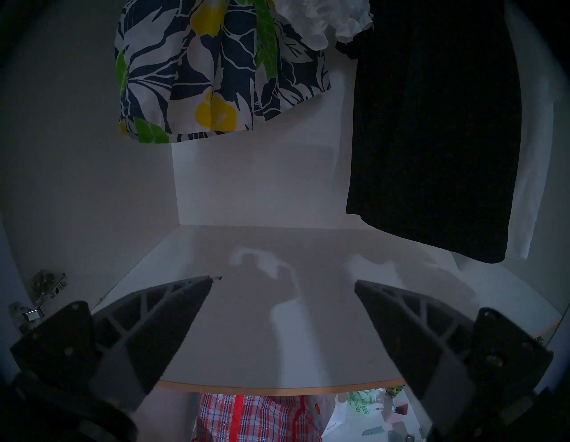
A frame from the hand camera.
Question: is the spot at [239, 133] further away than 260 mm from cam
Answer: Yes.

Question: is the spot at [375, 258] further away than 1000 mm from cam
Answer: No.

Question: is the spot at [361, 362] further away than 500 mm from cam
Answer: No.

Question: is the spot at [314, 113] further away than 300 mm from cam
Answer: Yes.

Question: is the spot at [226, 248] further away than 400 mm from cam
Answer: Yes.

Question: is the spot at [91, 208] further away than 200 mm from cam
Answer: Yes.

